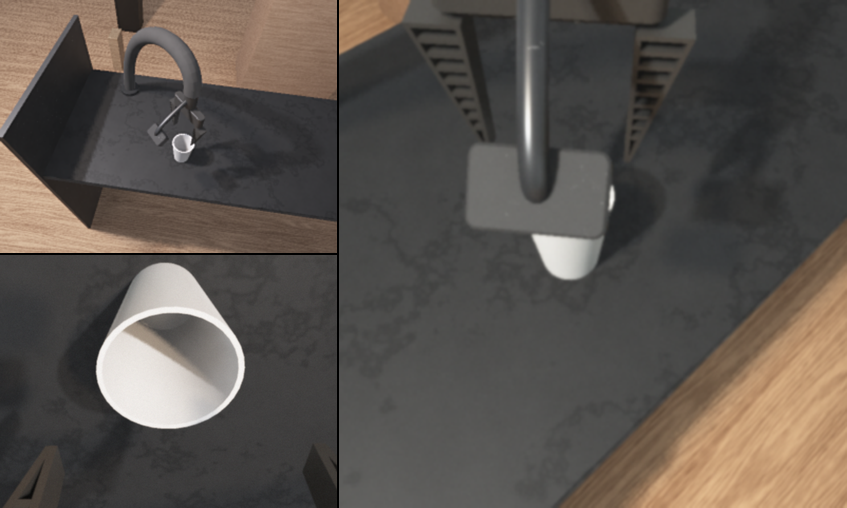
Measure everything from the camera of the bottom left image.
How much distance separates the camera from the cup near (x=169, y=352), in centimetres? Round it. 28 centimetres
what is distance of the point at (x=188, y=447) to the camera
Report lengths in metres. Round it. 0.39 metres
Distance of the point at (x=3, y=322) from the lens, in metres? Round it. 0.29 metres
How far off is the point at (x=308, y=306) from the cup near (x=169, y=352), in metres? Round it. 0.12 metres
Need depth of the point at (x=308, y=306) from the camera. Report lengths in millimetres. 297 millimetres
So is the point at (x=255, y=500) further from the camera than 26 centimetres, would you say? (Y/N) Y
